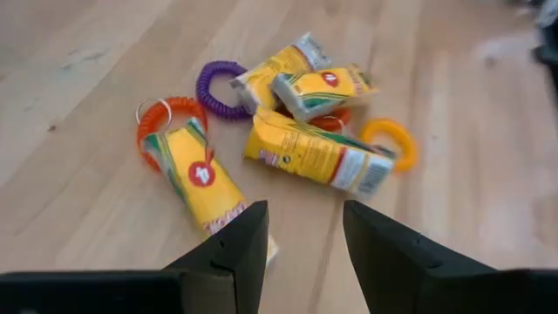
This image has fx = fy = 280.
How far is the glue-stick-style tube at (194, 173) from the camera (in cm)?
14.9
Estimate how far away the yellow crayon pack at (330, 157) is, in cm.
17.5
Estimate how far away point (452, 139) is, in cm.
25.9
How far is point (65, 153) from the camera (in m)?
0.164
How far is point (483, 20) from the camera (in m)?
0.378
